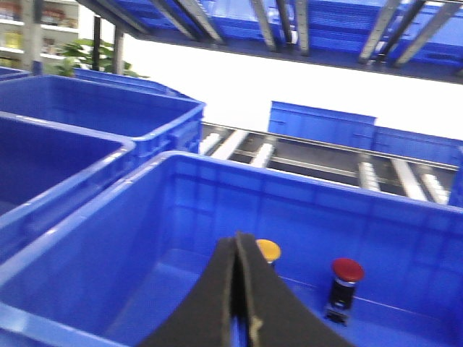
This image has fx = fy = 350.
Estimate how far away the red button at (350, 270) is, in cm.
42.0
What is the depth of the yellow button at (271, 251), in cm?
46.1
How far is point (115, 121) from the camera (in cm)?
84.0
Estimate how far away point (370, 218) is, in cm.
43.4
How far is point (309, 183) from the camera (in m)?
0.437
